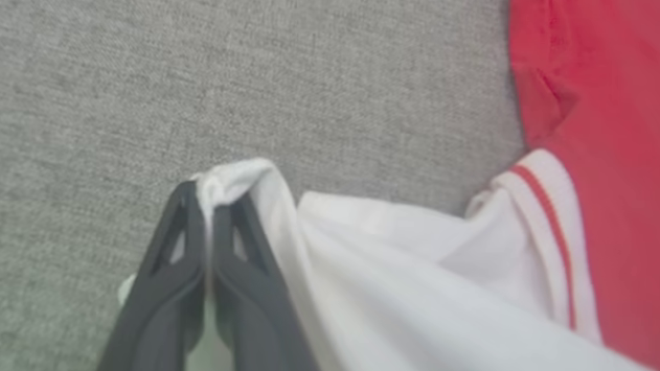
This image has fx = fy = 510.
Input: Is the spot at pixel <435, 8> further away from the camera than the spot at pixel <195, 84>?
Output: Yes.
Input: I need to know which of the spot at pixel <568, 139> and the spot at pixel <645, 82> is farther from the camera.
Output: spot at pixel <645, 82>
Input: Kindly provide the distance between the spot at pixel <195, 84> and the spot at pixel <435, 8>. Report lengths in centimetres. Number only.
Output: 9.1
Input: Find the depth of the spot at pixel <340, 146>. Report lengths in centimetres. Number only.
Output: 13.4
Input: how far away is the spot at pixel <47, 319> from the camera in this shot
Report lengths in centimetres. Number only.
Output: 9.2
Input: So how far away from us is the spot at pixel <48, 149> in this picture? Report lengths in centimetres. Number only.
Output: 10.5
